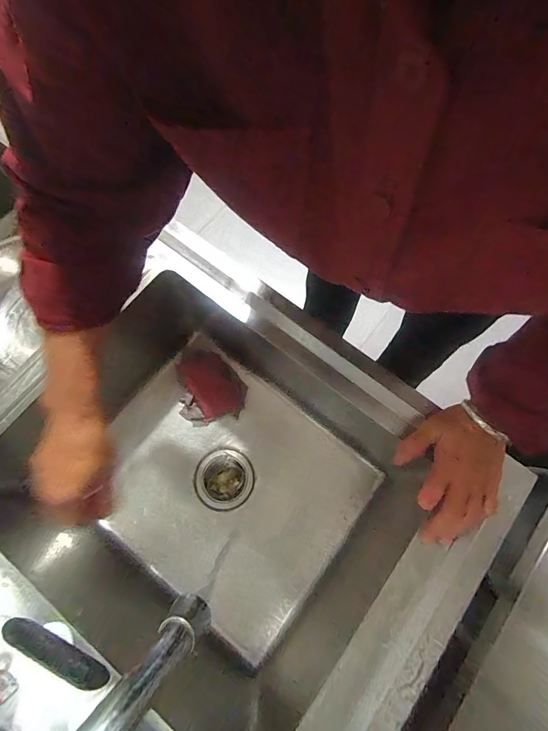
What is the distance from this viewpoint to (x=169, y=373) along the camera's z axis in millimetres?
711

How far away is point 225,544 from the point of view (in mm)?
653

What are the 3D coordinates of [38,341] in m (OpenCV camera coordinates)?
(-0.513, -0.053, 0.774)

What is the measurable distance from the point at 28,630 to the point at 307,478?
1.507ft

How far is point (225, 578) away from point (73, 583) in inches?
9.79

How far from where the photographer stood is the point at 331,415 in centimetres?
73.0

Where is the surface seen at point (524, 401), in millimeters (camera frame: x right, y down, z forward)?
(258, 37, 366)

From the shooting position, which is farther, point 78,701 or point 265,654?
point 265,654

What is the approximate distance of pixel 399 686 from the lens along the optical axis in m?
0.385

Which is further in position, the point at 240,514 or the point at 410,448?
the point at 240,514

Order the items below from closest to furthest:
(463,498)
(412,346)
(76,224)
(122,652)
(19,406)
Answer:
(76,224) < (463,498) < (19,406) < (122,652) < (412,346)

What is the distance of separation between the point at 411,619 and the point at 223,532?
35.7 centimetres

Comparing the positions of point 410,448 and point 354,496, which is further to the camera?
point 354,496

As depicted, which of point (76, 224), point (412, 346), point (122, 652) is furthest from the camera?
point (412, 346)

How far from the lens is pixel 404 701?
379mm

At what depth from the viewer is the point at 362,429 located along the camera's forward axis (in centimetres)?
71.4

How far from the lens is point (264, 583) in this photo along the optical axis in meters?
0.629

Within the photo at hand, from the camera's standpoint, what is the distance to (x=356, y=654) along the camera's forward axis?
1.315ft

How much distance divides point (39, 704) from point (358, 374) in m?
0.478

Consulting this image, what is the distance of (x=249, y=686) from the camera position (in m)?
0.563

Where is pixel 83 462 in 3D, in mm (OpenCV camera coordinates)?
(-195, 99, 365)

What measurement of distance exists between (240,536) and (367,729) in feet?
1.081

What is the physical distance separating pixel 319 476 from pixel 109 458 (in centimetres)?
42.0
